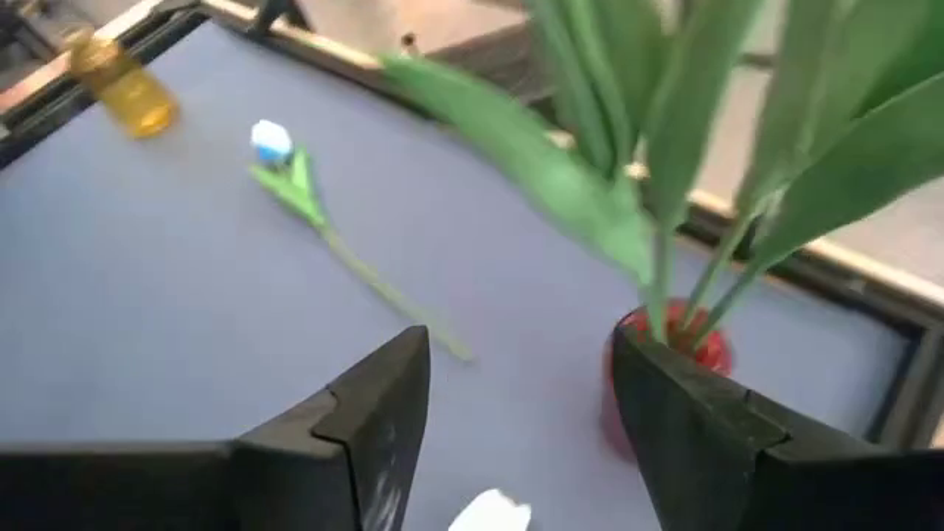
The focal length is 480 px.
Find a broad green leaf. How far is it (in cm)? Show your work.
Pixel: (882, 160)
Edge pixels: (834, 144), (871, 213)
Span in pixels = √((871 − 834)² + (213 − 144)²) = 78 px
Actual span ≈ 1.9 cm
Distance = focal length × actual span / span in pixels = 480 × 1.9 / 78 = 11.7 cm
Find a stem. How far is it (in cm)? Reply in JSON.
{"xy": [385, 289], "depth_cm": 37.1}
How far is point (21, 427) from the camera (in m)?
0.373
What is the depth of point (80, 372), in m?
0.389
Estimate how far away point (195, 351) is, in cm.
37.6
